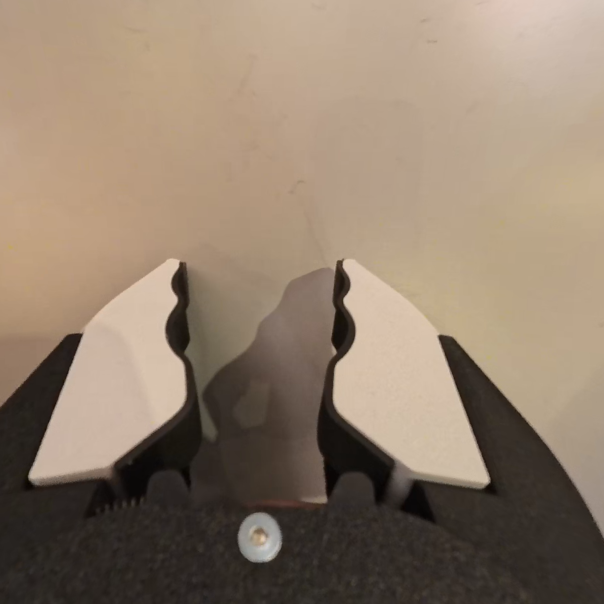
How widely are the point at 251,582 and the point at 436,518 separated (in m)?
0.030

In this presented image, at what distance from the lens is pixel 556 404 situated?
163mm

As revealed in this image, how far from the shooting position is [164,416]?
0.068 meters

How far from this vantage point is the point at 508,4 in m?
0.188

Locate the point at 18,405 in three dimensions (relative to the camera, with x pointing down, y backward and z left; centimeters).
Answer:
(2.1, -6.6, 5.7)

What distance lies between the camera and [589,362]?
16.8 centimetres

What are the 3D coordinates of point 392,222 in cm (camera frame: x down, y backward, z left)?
(-3.5, -16.1, -3.8)

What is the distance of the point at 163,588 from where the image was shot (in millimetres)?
44

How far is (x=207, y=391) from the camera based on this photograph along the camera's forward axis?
0.136 metres

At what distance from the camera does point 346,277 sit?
11.6 cm

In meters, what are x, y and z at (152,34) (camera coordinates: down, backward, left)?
(-0.121, -0.151, 0.068)

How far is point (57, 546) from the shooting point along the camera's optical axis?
0.046 meters

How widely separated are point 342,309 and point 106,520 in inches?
2.82

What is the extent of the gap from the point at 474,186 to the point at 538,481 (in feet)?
0.454

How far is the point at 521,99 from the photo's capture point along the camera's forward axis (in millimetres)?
182
